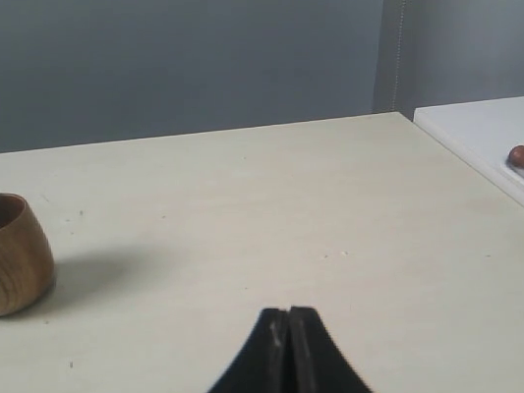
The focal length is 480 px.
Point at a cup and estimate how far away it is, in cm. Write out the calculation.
Pixel: (17, 266)
Opposite edges: (17, 196), (17, 310)
Span in the image = 310 - 196 = 114 px
Real span ≈ 8.7 cm
Depth = focal length × real span / span in the image = 480 × 8.7 / 114 = 36.6 cm
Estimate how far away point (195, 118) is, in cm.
91.6
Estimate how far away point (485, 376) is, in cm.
32.3
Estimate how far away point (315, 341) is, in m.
0.10
